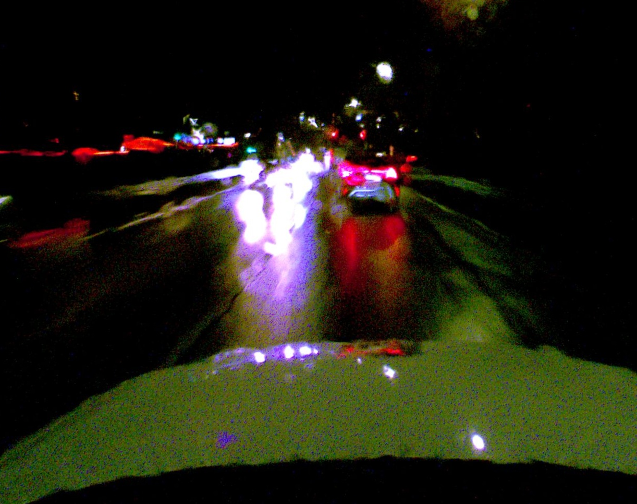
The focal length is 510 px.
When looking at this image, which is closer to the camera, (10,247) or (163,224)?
(10,247)

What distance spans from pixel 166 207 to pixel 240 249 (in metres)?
6.79

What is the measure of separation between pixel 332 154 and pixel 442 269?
2753cm

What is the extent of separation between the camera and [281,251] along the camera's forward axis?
27.0ft

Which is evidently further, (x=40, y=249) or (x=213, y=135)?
(x=213, y=135)

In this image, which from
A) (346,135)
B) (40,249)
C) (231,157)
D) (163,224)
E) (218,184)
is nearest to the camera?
(40,249)

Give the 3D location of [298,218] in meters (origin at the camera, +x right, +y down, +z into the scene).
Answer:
(-0.46, -0.76, 11.87)

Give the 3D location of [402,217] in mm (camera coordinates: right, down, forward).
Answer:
(2198, -853, 13187)

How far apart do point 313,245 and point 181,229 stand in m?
3.56

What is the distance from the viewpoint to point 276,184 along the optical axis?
21620 mm

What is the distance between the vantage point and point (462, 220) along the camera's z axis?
10759 millimetres

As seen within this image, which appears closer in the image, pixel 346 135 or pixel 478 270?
pixel 478 270

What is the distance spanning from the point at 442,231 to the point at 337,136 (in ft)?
80.8

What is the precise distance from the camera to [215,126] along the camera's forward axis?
25.6m

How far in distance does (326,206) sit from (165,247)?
537cm

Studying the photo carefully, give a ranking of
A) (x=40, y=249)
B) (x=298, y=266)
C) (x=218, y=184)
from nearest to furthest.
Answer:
(x=40, y=249)
(x=298, y=266)
(x=218, y=184)

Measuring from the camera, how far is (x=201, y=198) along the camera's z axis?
18.1m

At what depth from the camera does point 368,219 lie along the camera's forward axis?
13.3 metres

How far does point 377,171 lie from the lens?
517 inches

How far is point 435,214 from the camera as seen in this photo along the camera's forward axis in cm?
1189

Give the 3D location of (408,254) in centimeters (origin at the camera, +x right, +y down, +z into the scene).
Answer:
(132, 6, 745)

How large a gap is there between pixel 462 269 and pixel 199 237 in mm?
5022

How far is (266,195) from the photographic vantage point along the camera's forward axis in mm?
21663
